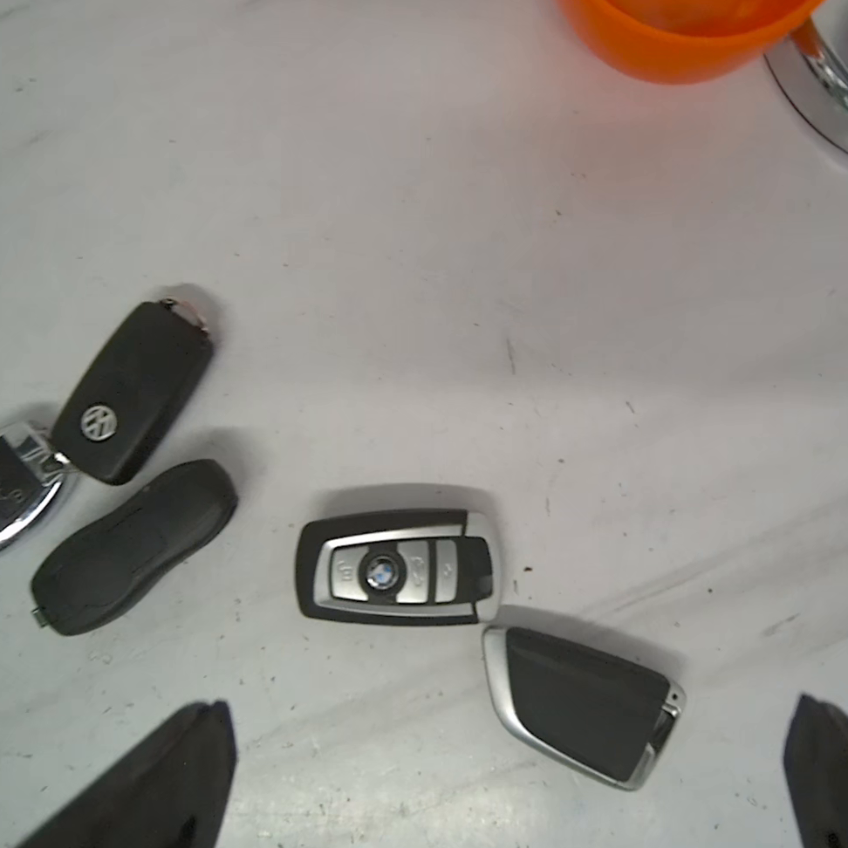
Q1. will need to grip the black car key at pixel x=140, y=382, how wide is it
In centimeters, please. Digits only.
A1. 3.7

